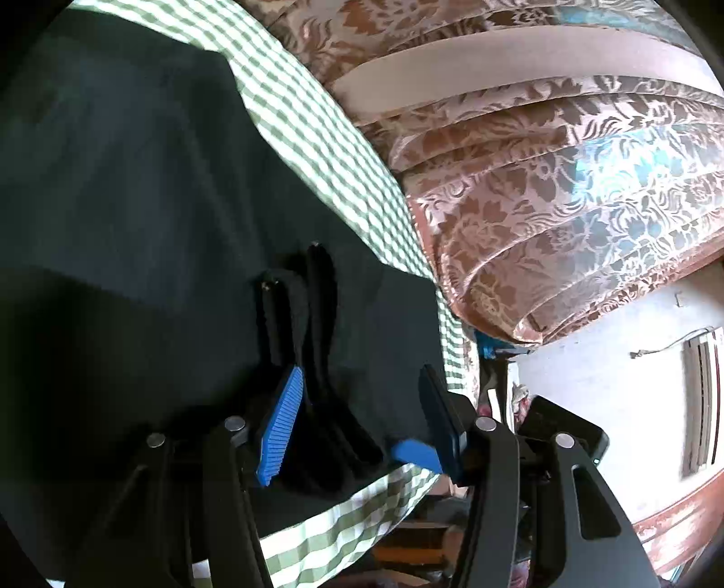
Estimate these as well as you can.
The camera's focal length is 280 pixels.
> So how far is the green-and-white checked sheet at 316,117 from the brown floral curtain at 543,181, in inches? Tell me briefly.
approx 16.6 in
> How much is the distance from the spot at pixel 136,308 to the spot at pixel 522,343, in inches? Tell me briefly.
Best guess: 39.3 in.
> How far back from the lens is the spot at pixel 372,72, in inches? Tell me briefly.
11.1 in.
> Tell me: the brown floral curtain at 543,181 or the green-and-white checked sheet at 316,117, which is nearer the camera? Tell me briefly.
the green-and-white checked sheet
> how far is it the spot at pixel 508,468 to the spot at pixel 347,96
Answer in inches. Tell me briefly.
17.7 in
